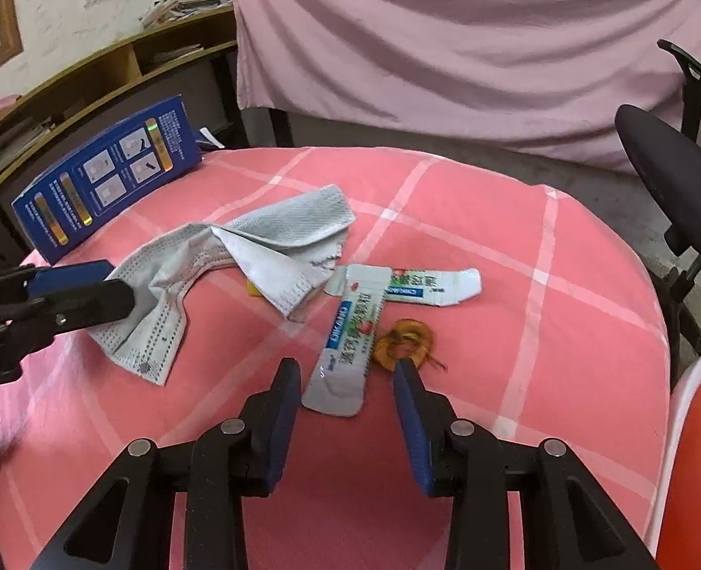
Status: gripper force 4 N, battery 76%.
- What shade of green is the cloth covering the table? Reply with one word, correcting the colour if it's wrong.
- Pink
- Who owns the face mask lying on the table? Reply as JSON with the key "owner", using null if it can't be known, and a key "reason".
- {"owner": null, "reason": "The photo can't show who the mask belongs to."}
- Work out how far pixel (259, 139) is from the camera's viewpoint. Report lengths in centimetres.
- 134.0 centimeters
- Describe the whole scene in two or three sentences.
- A round-edged table under a checked cloth holds a crumpled face mask, two small printed sachets, a brown ring-shaped piece and a printed box. Dark gripper jaws reach in from the bottom, and another dark device pokes in from the left. Behind the table are a curved shelf, a hanging cloth and part of a black chair.
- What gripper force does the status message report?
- The reported gripper force is 4 N.
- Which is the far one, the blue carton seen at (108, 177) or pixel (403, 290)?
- the blue carton seen at (108, 177)
